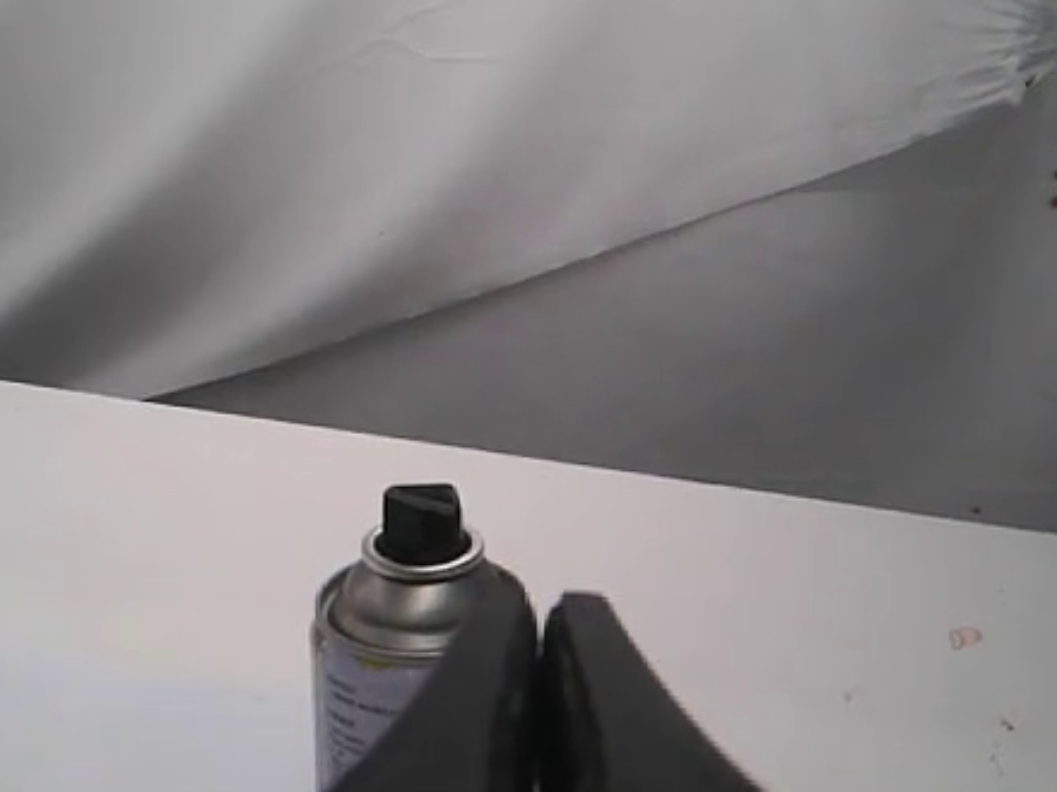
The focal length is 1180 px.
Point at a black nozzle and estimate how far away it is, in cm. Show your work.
Position in the image: (420, 518)
Endpoints: (384, 525), (463, 525)
Span in pixels = 463 - 384 = 79 px
True span ≈ 2.1 cm
Distance = focal length * true span / span in pixels = 1180 * 2.1 / 79 = 31.4 cm
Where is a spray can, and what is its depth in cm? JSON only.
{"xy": [388, 612], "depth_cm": 28.7}
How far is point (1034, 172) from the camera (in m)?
0.862
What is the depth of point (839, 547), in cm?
63.5
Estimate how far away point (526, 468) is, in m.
0.716
